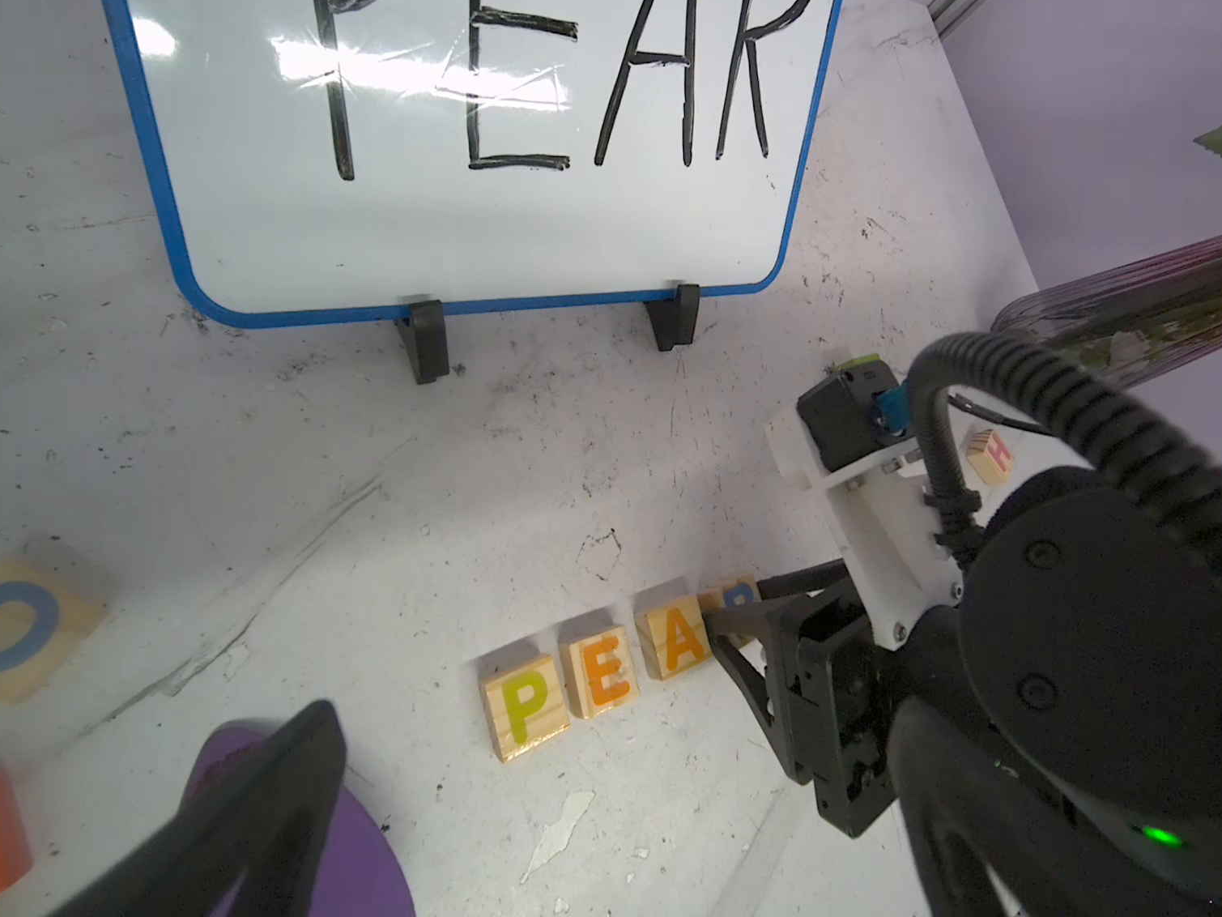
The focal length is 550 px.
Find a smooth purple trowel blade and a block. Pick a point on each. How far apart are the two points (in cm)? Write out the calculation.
Smooth purple trowel blade: pixel (359, 885), depth ≈ 17.4 cm
Block: pixel (526, 702), depth ≈ 22.4 cm
Gap in the image plane ≈ 5.5 cm
Depth gap = 22.4 − 17.4 = 5.0 cm
Distance = √(gap in the image plane² + depth gap²) = √(5.5² + 5.0²) = 7.4 cm
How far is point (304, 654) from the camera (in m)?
0.207
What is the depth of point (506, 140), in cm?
22.8
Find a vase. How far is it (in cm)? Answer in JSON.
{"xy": [1131, 321], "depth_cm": 41.3}
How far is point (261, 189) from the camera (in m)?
0.194
